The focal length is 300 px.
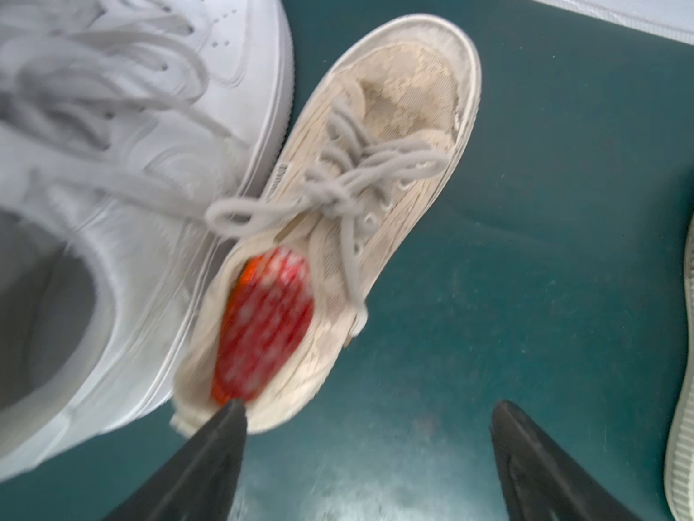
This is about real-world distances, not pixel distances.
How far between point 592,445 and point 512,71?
24.4 cm

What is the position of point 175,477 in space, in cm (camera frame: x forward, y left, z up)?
(7.1, 3.7, -4.4)

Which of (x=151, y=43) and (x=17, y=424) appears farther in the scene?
(x=151, y=43)

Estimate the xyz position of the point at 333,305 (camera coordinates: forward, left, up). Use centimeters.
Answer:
(13.2, 0.5, -1.8)

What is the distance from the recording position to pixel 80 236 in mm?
110

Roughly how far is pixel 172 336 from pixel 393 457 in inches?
5.75

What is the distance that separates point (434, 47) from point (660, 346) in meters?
0.23

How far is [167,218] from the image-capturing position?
0.13 meters

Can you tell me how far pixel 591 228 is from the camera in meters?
0.20

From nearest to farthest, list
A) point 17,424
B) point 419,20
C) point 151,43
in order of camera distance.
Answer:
point 17,424, point 151,43, point 419,20

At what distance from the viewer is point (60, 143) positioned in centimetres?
10.4

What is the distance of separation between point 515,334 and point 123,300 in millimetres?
211

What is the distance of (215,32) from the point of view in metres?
0.16

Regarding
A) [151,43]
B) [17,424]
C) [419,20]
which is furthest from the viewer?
[419,20]

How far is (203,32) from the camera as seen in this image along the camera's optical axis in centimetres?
15.9

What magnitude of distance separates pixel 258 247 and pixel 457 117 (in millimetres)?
115

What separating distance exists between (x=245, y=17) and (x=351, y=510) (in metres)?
0.28

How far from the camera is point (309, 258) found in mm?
128

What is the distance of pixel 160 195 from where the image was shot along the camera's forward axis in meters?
0.13

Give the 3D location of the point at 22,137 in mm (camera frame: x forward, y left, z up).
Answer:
(96, 94, 34)

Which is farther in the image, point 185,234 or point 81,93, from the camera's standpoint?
point 185,234

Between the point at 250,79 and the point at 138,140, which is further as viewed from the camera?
the point at 250,79

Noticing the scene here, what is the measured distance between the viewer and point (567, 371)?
7.51 inches
